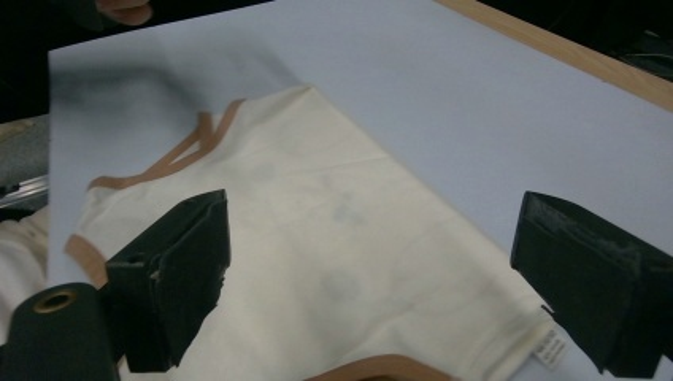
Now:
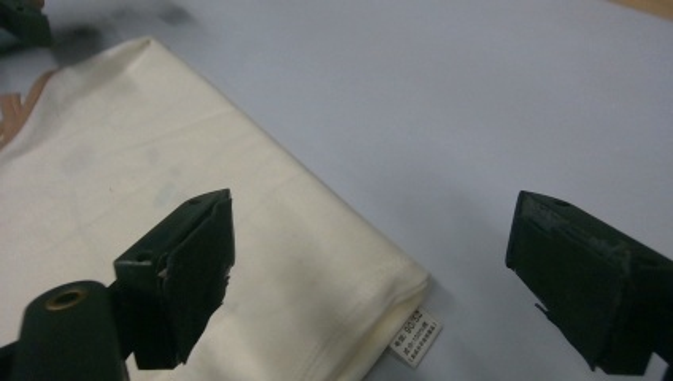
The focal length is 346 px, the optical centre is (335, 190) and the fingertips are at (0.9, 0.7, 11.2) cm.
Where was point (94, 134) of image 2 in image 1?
[274, 154]
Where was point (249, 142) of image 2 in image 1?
[408, 184]
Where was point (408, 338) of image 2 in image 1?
[547, 349]
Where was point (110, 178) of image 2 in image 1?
[294, 192]
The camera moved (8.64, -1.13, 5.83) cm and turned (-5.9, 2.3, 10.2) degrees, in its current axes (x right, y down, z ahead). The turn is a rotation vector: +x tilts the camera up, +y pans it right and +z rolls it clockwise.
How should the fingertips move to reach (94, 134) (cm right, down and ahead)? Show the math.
In image 1: (274, 154)
Lens distortion: small
Corrected for the turn = (274, 154) rotated by (5.9, -2.3, -10.2) degrees = (250, 130)
Parallax in x = 250 − 94 = 156 px
Pixels from centre = 250 − 335 = -85 px
Depth = (focal length × move right − pixels from centre × move ahead) ÷ parallax = (346 × 8.64 − (-85) × 5.83) ÷ 156 = (2989.44 − (-495.55)) ÷ 156 = 3484.99 ÷ 156 = 22.3 cm
Right of the camera ≈ -15.7 cm
Down from the camera ≈ -3.7 cm
Offset = (right, down, depth) − fingertips = (-15.7, -3.7, 22.3) − (0.9, 0.7, 11.2) = (-16.6, -4.4, 11.1) cm
Between the fingers? no
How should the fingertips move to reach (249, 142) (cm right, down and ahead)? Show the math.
In image 1: (408, 184)
Lens distortion: small
Corrected for the turn = (408, 184) rotated by (5.9, -2.3, -10.2) degrees = (389, 137)
Parallax in x = 389 − 249 = 140 px
Pixels from centre = 389 − 335 = 54 px
Depth = (focal length × move right − pixels from centre × move ahead) ÷ parallax = (346 × 8.64 − 54 × 5.83) ÷ 140 = (2989.44 − 314.82) ÷ 140 = 2674.62 ÷ 140 = 19.1 cm
Right of the camera = (x − centre x) × depth ÷ focal length = (249 − 335) × 19.1 ÷ 346 = -4.7 cm
Down from the camera = (y − centre y) × depth ÷ focal length = (142 − 190) × 19.1 ÷ 346 = -2.6 cm
Offset = (right, down, depth) − fingertips = (-4.7, -2.6, 19.1) − (0.9, 0.7, 11.2) = (-5.6, -3.3, 7.9) cm
Between the fingers? no
